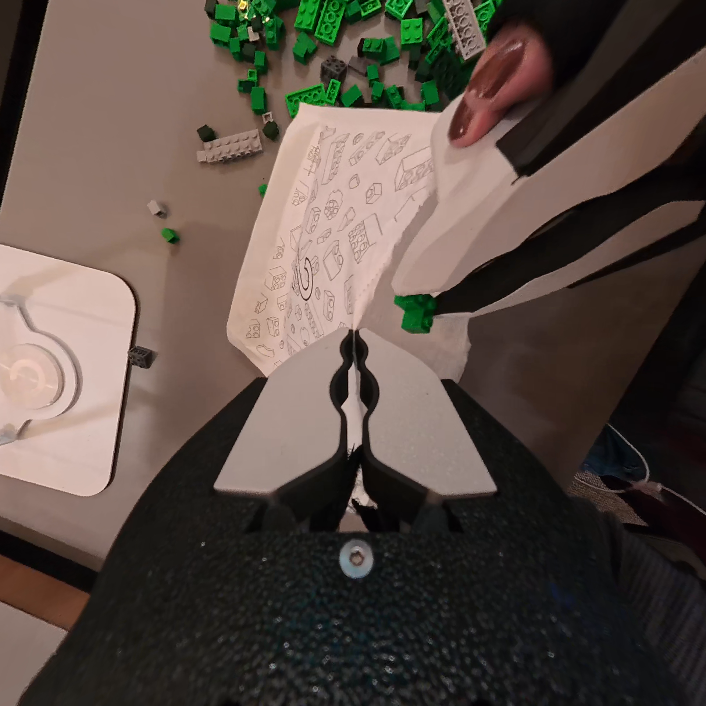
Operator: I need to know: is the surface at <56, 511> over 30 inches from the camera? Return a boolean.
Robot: false
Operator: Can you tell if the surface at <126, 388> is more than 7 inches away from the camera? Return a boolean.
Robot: true
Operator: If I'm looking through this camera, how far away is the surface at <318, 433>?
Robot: approx. 3.0 inches
